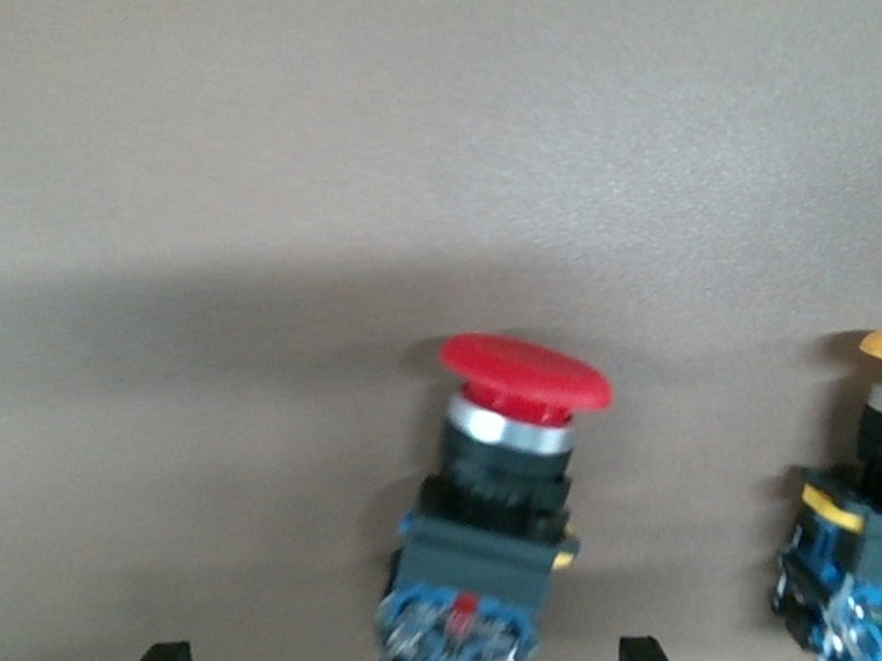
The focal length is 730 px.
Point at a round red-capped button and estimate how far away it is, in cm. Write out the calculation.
Location: (521, 381)
Edges: (440, 353), (603, 408)
Apparent span = √((603 - 440)² + (408 - 353)²) = 172 px
Actual span ≈ 3.6 cm
Distance from the camera = focal length · actual span / apparent span = 730 · 3.6 / 172 = 15.3 cm
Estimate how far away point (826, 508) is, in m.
0.160
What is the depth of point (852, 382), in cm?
17.4
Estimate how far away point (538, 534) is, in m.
0.159
